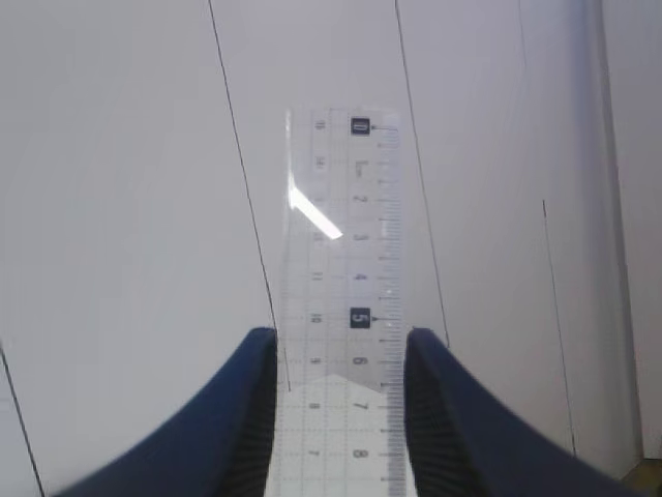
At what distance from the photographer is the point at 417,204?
1.114 m

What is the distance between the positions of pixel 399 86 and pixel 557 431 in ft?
3.409

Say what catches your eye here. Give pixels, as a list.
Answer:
- clear ruler (343, 300)

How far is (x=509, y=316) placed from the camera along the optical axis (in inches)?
50.60

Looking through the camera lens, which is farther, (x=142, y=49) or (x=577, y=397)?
(x=577, y=397)

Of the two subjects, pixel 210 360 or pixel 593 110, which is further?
pixel 593 110

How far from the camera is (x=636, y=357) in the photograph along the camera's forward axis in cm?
152.4

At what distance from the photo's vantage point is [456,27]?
3.736 feet

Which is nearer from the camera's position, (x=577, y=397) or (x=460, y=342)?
(x=460, y=342)

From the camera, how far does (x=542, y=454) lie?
7.0 cm

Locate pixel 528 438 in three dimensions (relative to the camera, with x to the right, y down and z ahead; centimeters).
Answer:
(2.9, 3.0, 7.5)

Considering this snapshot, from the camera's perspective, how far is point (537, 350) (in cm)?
134.7

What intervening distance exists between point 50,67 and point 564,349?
1.362m

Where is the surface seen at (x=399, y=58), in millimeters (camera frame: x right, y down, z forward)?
(141, -356, 1051)

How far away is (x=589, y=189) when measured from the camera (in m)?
1.453

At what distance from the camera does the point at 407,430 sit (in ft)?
0.371

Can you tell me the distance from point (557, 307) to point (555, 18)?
2.493ft

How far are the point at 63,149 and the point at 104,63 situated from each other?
140 mm
